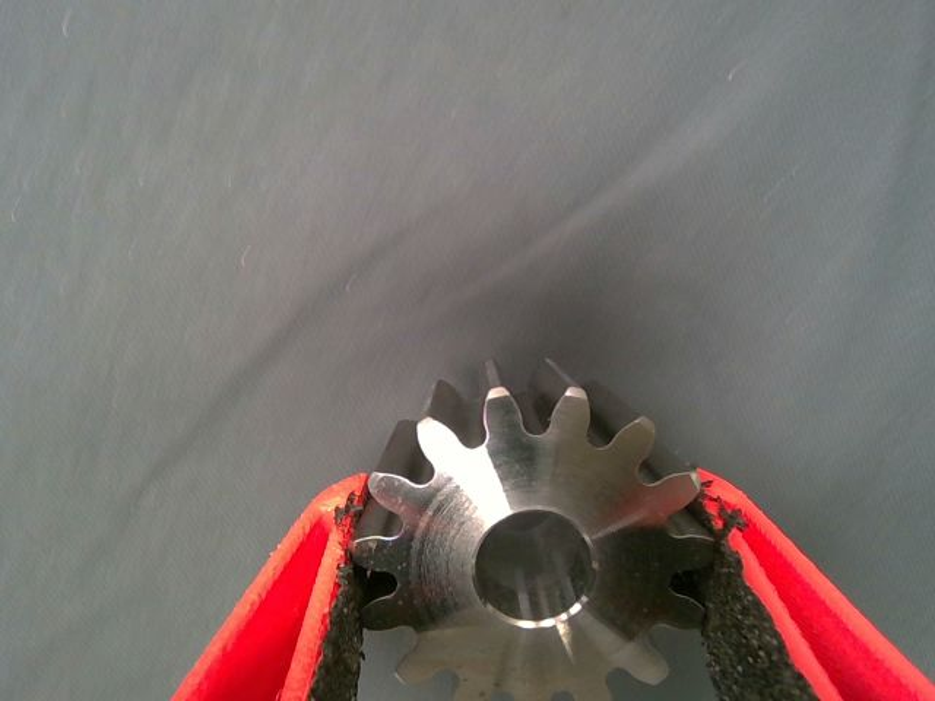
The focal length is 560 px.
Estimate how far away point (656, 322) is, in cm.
12.7
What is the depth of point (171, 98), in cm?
11.1
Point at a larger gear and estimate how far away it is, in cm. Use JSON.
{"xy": [536, 548], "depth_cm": 7.9}
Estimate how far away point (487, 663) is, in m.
0.076
